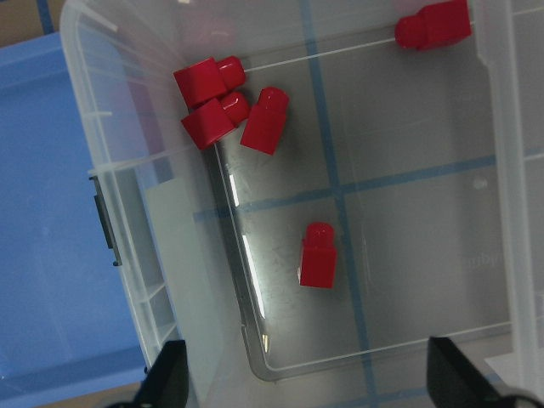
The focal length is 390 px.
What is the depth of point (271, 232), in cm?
39.0
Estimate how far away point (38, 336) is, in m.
0.408
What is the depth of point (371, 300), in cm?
40.5
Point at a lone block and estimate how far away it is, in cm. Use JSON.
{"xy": [320, 254], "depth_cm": 36.1}
